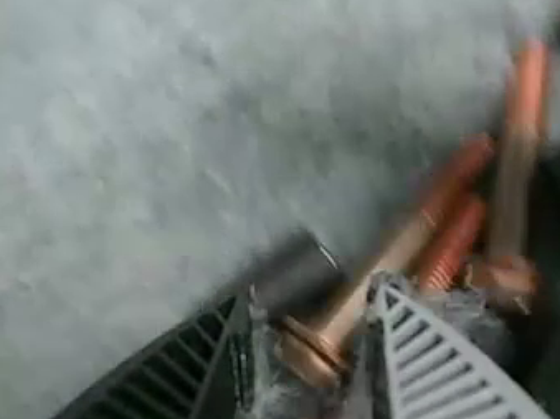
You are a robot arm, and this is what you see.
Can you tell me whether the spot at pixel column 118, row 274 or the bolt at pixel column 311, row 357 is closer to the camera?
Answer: the bolt at pixel column 311, row 357
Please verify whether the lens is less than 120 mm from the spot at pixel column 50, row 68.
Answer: no
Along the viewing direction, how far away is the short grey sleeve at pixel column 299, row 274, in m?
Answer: roughly 0.173 m
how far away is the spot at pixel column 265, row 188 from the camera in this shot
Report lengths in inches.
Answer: roughly 7.8 in
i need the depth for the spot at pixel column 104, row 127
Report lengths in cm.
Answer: roughly 22.6 cm
